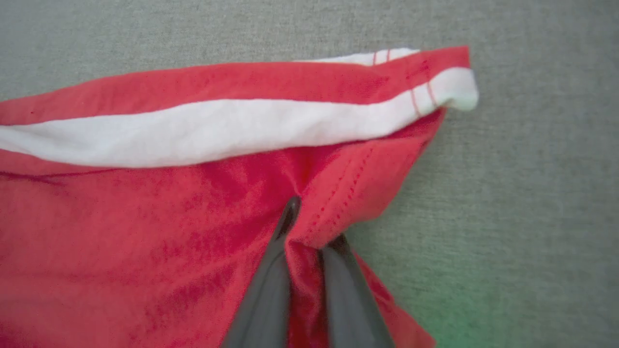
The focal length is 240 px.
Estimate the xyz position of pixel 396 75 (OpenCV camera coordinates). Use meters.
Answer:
(0.030, -0.033, 0.080)

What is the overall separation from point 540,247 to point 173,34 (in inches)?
7.79

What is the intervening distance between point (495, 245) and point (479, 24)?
9.0 cm

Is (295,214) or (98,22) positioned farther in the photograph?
(98,22)

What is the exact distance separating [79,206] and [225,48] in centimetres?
10.6

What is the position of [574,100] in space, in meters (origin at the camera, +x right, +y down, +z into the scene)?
(0.099, -0.027, 0.084)

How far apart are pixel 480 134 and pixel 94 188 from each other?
0.560 ft

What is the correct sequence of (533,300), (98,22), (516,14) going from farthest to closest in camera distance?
(98,22)
(516,14)
(533,300)

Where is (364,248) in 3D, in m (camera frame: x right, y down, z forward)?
(0.022, 0.029, 0.091)

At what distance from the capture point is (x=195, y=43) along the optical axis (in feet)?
0.428

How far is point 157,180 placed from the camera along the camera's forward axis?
10.7cm

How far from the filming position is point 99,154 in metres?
0.101

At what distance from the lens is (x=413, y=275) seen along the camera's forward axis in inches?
3.38

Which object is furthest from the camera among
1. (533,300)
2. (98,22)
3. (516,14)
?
(98,22)

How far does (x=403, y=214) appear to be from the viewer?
9.0cm

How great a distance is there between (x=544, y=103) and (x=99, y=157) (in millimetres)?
181

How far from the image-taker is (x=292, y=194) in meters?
0.096

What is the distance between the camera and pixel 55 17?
0.583ft

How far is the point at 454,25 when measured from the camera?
0.329 feet

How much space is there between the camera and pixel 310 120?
0.083 meters

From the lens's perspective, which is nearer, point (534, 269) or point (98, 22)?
point (534, 269)

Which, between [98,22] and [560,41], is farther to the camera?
[98,22]

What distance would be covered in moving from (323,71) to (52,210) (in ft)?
0.479
